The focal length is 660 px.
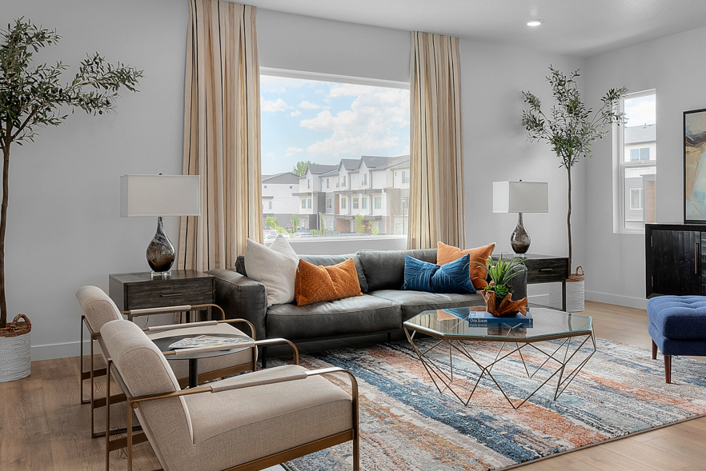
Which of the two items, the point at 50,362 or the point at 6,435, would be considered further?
the point at 50,362

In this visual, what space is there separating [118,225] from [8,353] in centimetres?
123

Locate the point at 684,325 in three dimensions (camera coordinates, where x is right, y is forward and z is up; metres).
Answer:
(2.05, 3.91, -0.56)

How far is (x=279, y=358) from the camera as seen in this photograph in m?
5.11

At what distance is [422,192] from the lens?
6.66m

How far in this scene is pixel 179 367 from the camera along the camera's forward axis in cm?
382

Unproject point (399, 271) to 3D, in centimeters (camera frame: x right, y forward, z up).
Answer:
(43, 595, -32)

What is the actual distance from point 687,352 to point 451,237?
124 inches

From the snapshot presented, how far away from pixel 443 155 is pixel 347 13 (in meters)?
1.73

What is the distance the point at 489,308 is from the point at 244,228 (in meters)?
2.61

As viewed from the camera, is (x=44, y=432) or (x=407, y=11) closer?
(x=44, y=432)

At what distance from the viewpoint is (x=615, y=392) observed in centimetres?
387

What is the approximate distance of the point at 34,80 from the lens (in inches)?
196

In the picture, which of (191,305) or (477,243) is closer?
(191,305)

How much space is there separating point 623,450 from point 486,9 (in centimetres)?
406

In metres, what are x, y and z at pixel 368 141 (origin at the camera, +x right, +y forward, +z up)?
(0.17, 6.58, 0.94)

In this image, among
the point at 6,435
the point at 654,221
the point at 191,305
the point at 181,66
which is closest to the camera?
the point at 6,435

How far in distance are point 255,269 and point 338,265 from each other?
72 cm

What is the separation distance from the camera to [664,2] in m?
5.41

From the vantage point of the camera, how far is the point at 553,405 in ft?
12.1

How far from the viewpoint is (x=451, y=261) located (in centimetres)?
589

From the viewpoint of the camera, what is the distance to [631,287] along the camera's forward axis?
23.2ft

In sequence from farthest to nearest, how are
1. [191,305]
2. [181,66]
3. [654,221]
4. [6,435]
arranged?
[654,221] → [181,66] → [191,305] → [6,435]
